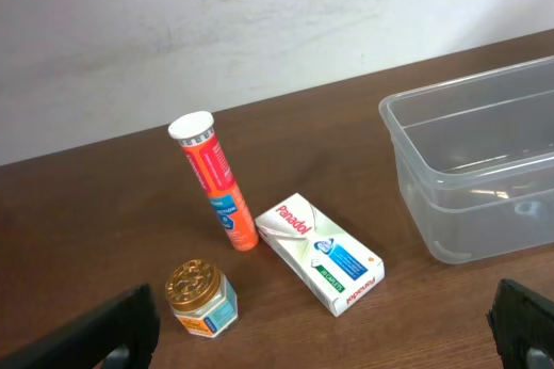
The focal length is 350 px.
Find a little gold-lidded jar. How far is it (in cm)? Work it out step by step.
Location: (200, 293)
Opposite edges: (178, 268), (226, 328)
Apparent size = √((226 − 178)² + (328 − 268)²) = 77 px
Physical size ≈ 5.8 cm
Distance = focal length × physical size ÷ apparent size = 350 × 5.8 ÷ 77 = 26.4 cm
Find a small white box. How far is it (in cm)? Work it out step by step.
Location: (338, 267)
Opposite edges: (294, 271), (341, 228)
Apparent size = √((341 − 294)² + (271 − 228)²) = 64 px
Physical size ≈ 5.2 cm
Distance = focal length × physical size ÷ apparent size = 350 × 5.2 ÷ 64 = 28.4 cm
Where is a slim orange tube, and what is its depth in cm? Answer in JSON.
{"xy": [191, 129], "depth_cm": 25.5}
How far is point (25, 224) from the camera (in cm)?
43.5
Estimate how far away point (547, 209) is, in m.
0.243
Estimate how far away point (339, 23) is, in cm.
57.1
